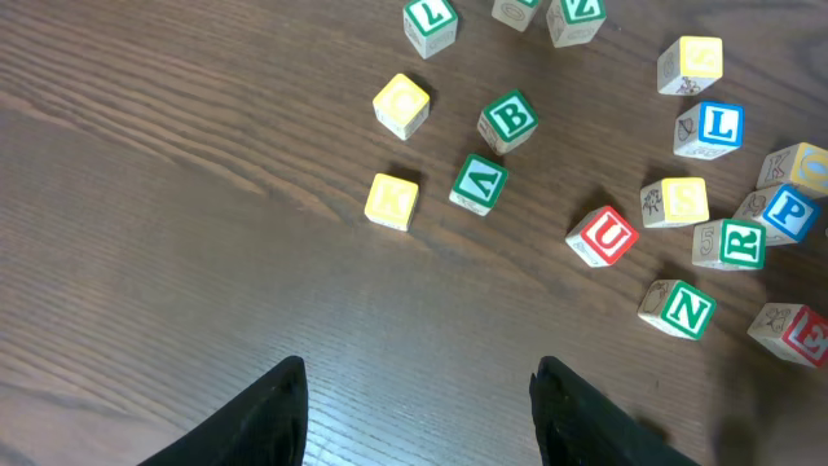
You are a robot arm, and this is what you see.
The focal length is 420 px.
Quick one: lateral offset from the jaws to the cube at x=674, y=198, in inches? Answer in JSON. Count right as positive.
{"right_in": 6.9}
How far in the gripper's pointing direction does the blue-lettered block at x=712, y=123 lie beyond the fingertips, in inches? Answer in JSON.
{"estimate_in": 8.8}
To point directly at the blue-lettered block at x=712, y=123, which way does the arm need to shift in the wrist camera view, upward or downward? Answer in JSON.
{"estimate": "up"}
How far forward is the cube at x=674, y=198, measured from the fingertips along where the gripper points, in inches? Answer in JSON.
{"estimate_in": 7.6}
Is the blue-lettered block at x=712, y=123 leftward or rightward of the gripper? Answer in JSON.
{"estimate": "right"}
